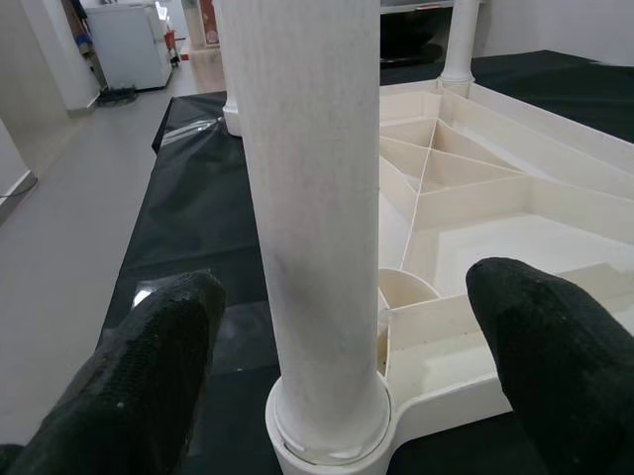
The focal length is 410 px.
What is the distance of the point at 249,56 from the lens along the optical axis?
0.10m

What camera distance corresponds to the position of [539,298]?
7.3 cm

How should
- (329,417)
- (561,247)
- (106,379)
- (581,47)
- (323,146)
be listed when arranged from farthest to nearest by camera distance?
(581,47) → (561,247) → (329,417) → (323,146) → (106,379)

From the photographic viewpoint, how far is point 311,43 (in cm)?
9.3

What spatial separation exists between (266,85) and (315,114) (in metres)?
0.01

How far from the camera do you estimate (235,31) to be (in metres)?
0.10

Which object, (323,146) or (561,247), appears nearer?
(323,146)

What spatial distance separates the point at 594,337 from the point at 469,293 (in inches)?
1.56

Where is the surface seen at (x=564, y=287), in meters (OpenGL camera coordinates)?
(0.045, -0.009, -0.074)

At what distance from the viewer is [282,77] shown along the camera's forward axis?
0.320ft

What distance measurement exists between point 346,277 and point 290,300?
19 millimetres

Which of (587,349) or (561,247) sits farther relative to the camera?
(561,247)

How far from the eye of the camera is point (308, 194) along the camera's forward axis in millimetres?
110

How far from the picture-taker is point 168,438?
0.07m

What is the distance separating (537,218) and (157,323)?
34.2 centimetres

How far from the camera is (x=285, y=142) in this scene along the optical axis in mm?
106

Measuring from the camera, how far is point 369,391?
150 millimetres

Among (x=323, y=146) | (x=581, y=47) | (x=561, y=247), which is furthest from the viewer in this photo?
(x=581, y=47)

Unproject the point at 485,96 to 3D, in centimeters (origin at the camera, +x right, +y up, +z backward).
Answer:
(23.9, 20.5, -57.6)

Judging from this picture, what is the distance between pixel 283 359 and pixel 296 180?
0.07 m

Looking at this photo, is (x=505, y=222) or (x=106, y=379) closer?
(x=106, y=379)

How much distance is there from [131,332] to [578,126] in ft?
1.61

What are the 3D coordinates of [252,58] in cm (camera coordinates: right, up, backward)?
(-1.6, 4.4, -9.8)
